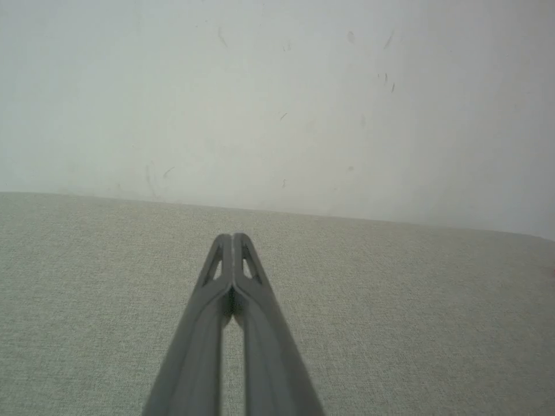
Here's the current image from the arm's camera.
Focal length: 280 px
Which is further into the scene, pixel column 469, row 266 or pixel column 522, row 205?
1: pixel column 469, row 266 2: pixel column 522, row 205

2

Please determine how far apart pixel column 469, row 266 and pixel column 34, row 251 are.
1: 52.3 cm 2: 34.7 cm

1

Is the gap between the camera and pixel column 215, row 63 smaller than 20 cm?
1: No 2: Yes

1

